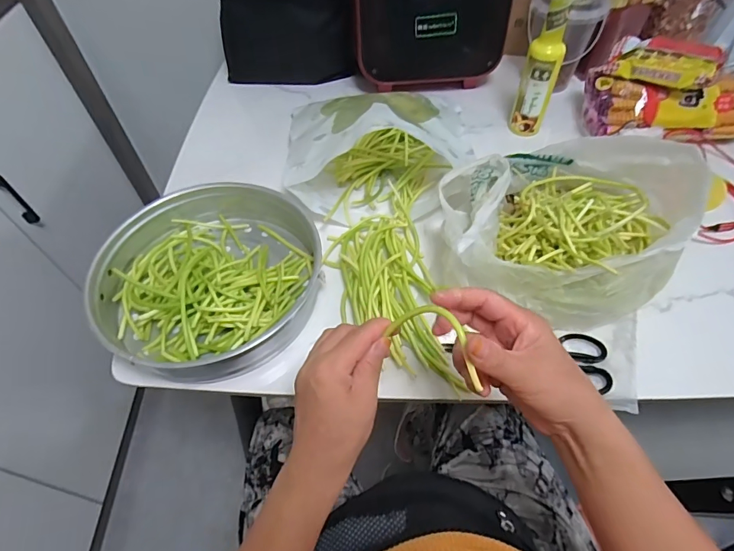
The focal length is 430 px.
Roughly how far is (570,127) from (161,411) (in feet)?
3.919

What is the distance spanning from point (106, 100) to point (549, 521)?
126.3cm

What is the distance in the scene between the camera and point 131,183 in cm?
118.4

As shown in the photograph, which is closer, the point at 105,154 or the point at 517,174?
the point at 517,174

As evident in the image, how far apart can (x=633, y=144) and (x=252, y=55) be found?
0.654 metres

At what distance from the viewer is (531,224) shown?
0.509 m

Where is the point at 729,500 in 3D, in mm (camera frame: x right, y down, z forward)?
(406, 251, 473)

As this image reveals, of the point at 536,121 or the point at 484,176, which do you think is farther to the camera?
the point at 536,121

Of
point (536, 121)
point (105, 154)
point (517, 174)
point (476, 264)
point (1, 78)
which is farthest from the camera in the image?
point (105, 154)

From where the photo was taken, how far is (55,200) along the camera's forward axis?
0.901 metres

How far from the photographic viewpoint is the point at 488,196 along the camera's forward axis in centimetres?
48.4

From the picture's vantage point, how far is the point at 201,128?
76.8 cm

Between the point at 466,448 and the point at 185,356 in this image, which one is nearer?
the point at 185,356

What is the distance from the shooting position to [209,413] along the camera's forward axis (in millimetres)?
1174

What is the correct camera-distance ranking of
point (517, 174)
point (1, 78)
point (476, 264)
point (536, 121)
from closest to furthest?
point (476, 264)
point (517, 174)
point (536, 121)
point (1, 78)

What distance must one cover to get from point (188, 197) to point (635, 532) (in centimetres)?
54.8

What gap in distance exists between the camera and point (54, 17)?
0.911 meters

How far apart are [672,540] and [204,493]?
111.5 centimetres

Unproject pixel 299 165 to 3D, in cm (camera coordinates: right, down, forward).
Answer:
(-9.1, -14.9, 57.9)

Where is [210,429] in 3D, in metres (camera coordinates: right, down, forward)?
(-0.423, 0.419, 1.167)

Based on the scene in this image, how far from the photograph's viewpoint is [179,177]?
692mm

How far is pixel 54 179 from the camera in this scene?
0.902 meters

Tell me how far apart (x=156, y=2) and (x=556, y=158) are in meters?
0.919
